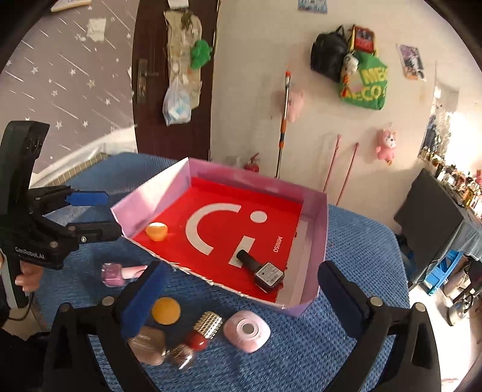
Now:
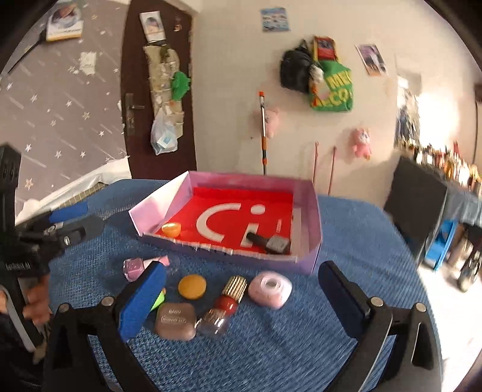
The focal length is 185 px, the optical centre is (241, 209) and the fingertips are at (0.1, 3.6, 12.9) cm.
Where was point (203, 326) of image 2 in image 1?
[169, 360]
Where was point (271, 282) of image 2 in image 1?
[248, 328]
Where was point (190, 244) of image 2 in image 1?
[169, 263]
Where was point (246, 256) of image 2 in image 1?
[228, 290]
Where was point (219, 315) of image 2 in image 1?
[187, 352]
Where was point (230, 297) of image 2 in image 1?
[202, 335]
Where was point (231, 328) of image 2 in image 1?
[199, 362]
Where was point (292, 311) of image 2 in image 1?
[265, 357]
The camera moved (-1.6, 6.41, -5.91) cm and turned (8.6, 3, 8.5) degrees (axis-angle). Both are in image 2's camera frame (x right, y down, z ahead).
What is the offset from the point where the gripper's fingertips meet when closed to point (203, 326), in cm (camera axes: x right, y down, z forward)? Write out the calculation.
Same point in image 1: (169, 360)
Lens distortion: too large to triangulate
Depth by eye ≈ 16.6 cm
Right of the camera ≈ -4.1 cm
Down from the camera ≈ 12.5 cm
Offset = (right, down, depth) - fingertips = (-4.1, 12.5, 16.6) - (0.1, 3.6, 12.9) = (-4.2, 8.9, 3.7) cm
Between the fingers? no
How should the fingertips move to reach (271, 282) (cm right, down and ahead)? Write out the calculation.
Same point in image 1: (248, 328)
Lens distortion: too large to triangulate
Depth by eye ≈ 21.6 cm
Right of the camera ≈ 3.7 cm
Down from the camera ≈ 9.1 cm
Offset = (right, down, depth) - fingertips = (3.7, 9.1, 21.6) - (0.1, 3.6, 12.9) = (3.6, 5.5, 8.7) cm
Between the fingers? no
